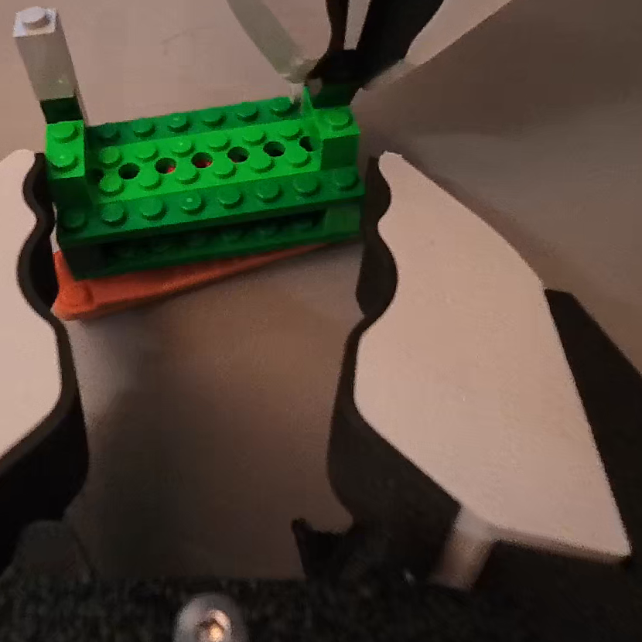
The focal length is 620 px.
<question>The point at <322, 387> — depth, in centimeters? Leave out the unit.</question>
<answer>14.7</answer>
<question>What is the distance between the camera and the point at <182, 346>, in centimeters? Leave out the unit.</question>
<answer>14.6</answer>
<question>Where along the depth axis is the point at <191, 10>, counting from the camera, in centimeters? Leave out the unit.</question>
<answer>16.2</answer>
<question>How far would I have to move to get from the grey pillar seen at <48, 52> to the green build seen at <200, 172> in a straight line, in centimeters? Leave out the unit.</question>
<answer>3.9</answer>
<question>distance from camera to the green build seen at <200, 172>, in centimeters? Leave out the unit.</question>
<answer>12.7</answer>
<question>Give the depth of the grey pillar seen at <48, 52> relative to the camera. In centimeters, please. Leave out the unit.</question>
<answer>10.4</answer>
